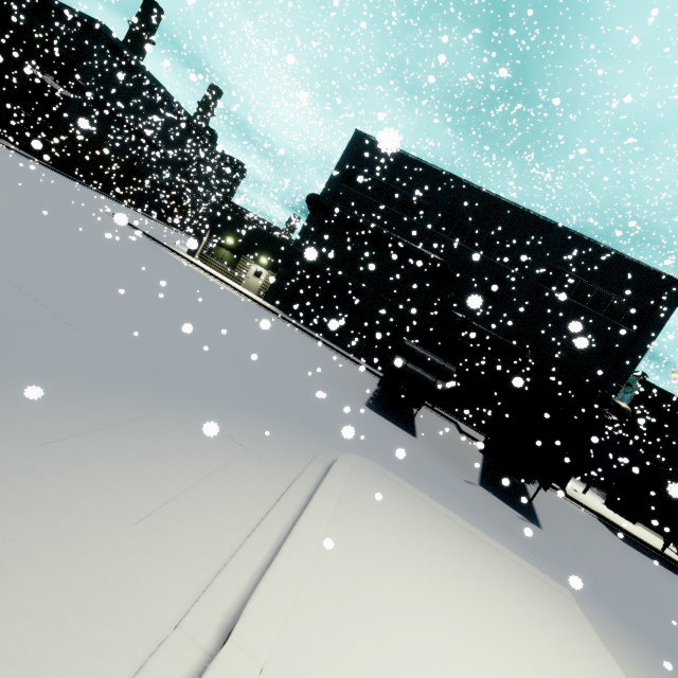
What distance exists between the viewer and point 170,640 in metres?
2.59

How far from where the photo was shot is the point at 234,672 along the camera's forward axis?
242 cm

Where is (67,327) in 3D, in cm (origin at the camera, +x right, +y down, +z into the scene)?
(-514, -21, 641)

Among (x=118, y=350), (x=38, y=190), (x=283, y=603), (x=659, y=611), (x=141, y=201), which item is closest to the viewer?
(x=283, y=603)

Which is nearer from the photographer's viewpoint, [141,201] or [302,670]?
[302,670]

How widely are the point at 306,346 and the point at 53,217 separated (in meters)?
12.9

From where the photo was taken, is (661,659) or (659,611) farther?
(659,611)

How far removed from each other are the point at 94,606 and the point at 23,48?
48.8 meters

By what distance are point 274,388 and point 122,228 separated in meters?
21.6

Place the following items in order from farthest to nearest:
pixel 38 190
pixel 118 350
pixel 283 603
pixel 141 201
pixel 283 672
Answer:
1. pixel 141 201
2. pixel 38 190
3. pixel 118 350
4. pixel 283 603
5. pixel 283 672

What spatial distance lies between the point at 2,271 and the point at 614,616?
1545 centimetres

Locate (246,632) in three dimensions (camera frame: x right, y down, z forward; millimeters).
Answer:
(-741, 2351, 2711)

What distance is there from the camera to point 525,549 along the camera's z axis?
8.56m

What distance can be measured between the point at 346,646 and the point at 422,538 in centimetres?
292

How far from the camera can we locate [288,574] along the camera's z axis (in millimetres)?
3461

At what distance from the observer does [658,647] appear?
24.2 feet

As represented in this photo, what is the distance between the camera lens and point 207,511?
4.08 meters

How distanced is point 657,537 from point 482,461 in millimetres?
17186

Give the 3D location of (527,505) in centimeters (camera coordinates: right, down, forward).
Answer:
(706, 626, 1273)

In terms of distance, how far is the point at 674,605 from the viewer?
11.0 m

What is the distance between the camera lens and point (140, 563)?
10.1 feet

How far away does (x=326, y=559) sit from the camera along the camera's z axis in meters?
4.00
